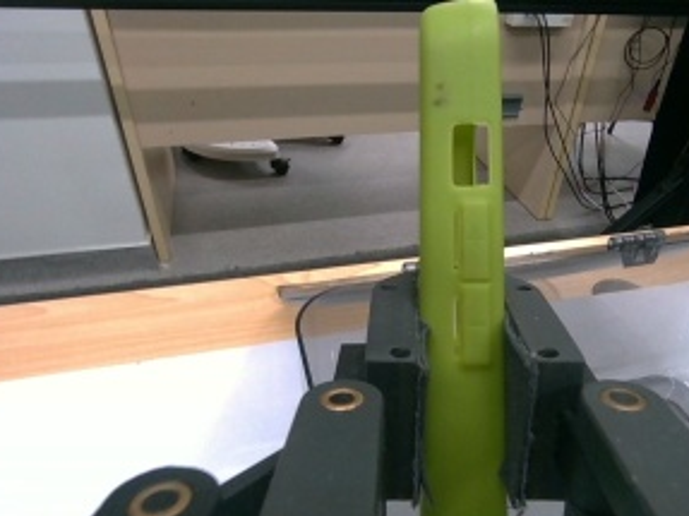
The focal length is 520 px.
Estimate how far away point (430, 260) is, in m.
0.091
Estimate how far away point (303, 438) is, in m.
0.064
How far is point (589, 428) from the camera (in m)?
0.068
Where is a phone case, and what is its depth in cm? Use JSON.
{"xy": [462, 298], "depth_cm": 9.0}
